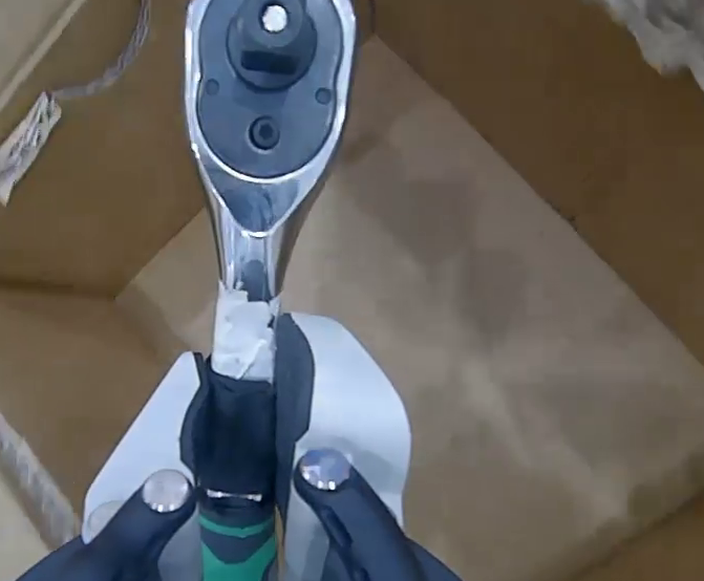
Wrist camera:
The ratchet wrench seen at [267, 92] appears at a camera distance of 4.3 inches.
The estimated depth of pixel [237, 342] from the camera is 4.6 inches.
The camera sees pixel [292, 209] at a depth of 4.6 inches.
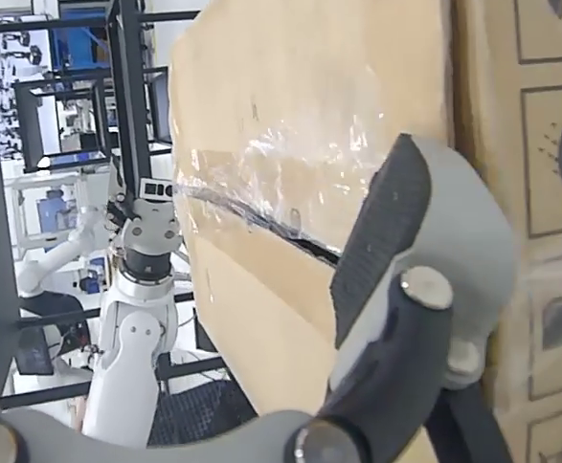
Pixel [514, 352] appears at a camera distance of 5.6 inches.
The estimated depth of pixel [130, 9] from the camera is 28.5 inches.
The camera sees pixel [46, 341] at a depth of 62.2 inches.
